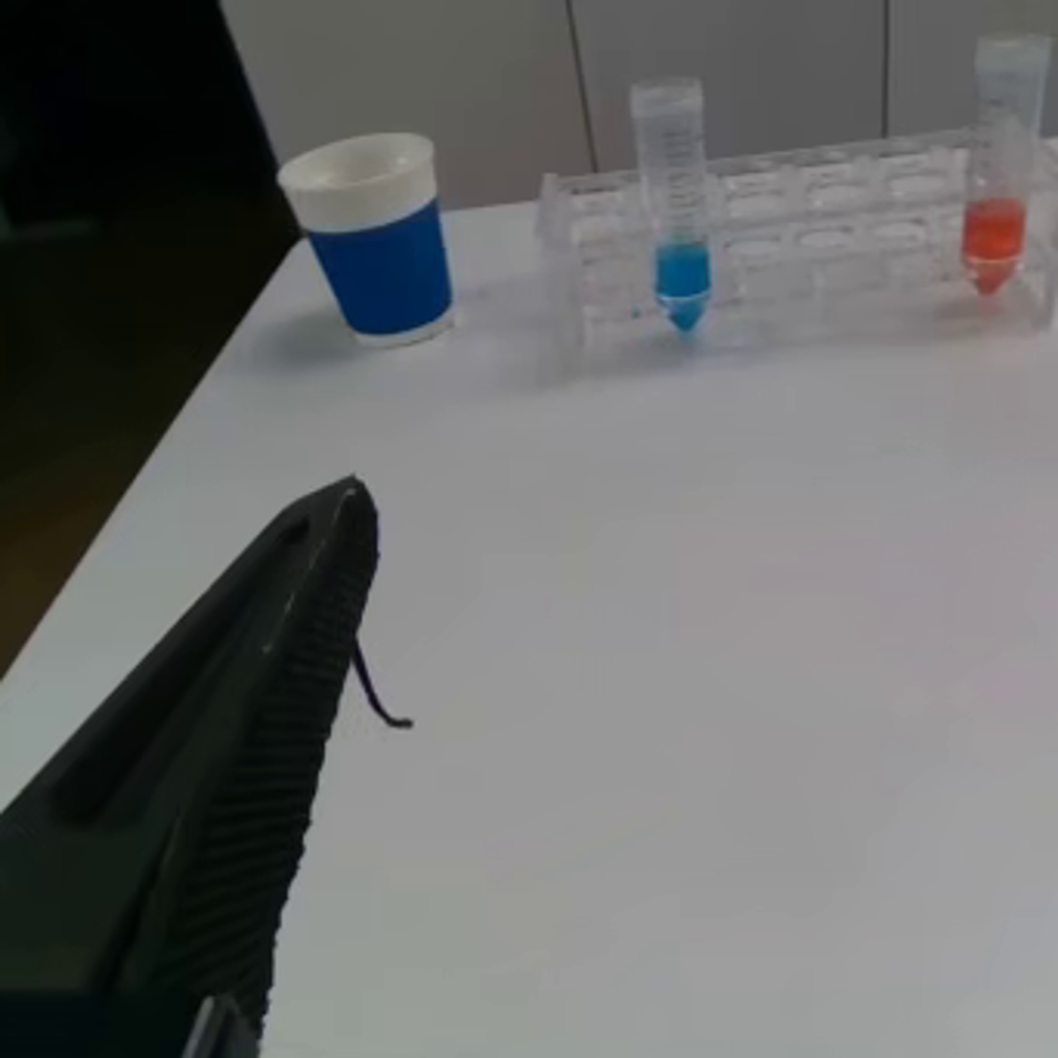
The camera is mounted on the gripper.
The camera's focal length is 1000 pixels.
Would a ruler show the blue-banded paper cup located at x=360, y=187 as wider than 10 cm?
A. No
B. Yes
A
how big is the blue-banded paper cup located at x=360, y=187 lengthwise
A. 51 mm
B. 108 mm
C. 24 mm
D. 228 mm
B
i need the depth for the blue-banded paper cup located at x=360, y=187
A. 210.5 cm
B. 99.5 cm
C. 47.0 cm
C
